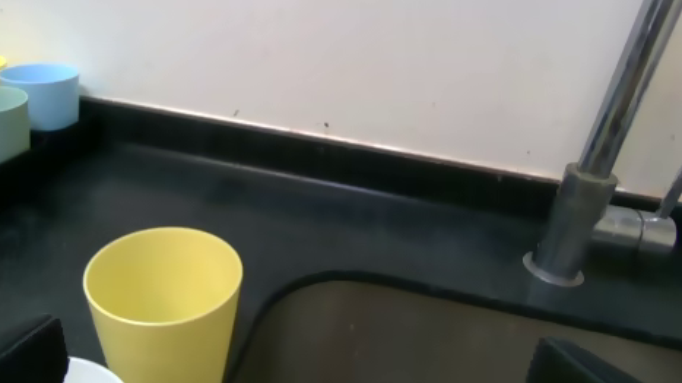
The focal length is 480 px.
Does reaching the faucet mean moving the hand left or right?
Horizontally, the faucet is offset from the gripper to the right.
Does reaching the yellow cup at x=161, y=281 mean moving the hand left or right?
Horizontally, the yellow cup at x=161, y=281 is offset from the gripper to the left.
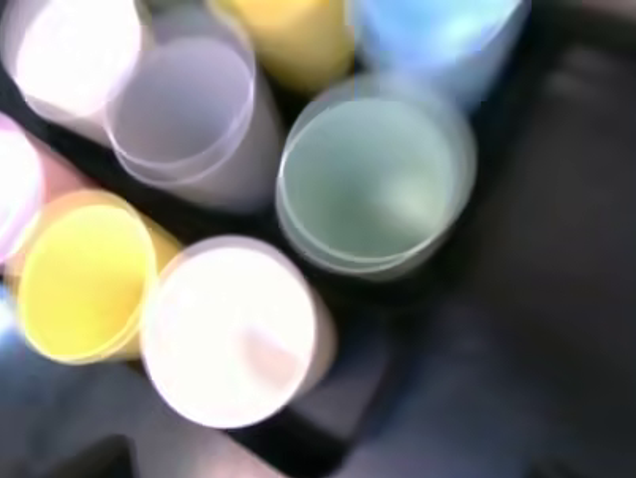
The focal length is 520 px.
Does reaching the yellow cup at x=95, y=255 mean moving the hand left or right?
Horizontally, the yellow cup at x=95, y=255 is offset from the gripper to the left.
